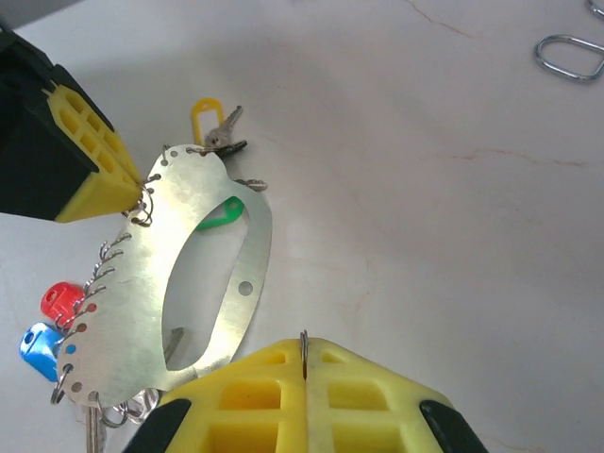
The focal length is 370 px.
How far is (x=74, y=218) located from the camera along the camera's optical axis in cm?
17.8

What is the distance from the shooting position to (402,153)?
9.58 inches

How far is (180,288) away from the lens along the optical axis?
0.223 metres

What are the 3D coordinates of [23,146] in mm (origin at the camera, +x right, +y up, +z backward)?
(-113, 33, -150)

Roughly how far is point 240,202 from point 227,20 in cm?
17.6

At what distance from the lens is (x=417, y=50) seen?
0.276m

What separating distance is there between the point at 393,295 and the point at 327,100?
0.479ft

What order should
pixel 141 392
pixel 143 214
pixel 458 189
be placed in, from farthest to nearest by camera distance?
pixel 458 189, pixel 143 214, pixel 141 392

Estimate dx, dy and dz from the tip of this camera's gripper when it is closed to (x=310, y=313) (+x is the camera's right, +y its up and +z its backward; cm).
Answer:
(0.5, -1.6, -11.5)

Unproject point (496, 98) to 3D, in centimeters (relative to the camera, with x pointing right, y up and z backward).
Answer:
(13.5, 8.8, -25.2)

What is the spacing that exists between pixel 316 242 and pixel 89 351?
13.3 cm

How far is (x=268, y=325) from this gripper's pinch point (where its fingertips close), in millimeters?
119

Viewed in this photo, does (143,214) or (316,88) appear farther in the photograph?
(316,88)

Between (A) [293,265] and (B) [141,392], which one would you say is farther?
(A) [293,265]

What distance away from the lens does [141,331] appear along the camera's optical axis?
0.192m

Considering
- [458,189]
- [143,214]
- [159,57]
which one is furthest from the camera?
[159,57]

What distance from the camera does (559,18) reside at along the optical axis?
274 millimetres

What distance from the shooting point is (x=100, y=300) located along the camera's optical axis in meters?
0.189

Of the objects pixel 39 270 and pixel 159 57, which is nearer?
pixel 39 270

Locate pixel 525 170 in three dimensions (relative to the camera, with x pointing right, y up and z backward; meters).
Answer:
(0.140, 0.035, -0.230)

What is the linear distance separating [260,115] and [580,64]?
226 millimetres

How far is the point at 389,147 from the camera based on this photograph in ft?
0.807

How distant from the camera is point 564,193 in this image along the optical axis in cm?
22.1

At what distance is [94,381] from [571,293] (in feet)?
0.821

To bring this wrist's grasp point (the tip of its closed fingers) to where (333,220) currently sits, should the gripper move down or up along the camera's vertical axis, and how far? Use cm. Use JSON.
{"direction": "up", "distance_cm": 3.7}

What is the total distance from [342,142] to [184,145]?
0.103m

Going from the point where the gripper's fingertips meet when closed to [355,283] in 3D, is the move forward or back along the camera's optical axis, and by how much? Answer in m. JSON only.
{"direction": "forward", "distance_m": 0.119}
